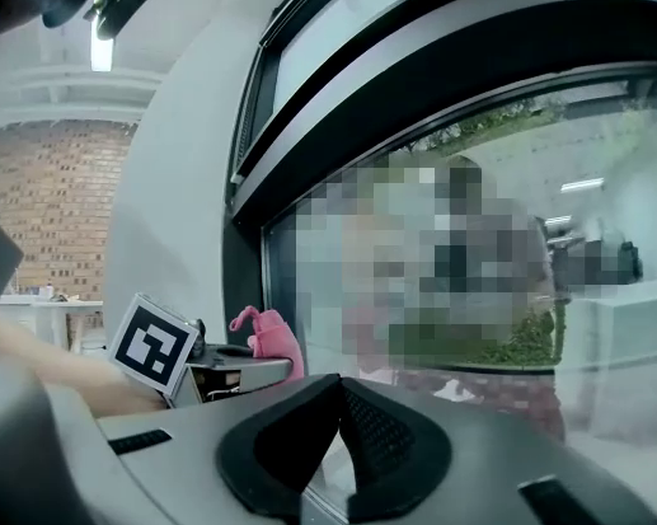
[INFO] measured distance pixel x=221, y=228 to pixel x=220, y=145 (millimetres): 255
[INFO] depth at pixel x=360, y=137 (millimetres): 216
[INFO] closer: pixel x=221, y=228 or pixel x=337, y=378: pixel x=337, y=378
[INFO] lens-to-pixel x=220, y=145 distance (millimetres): 469
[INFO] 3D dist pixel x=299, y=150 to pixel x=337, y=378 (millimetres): 260
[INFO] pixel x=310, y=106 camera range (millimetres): 210
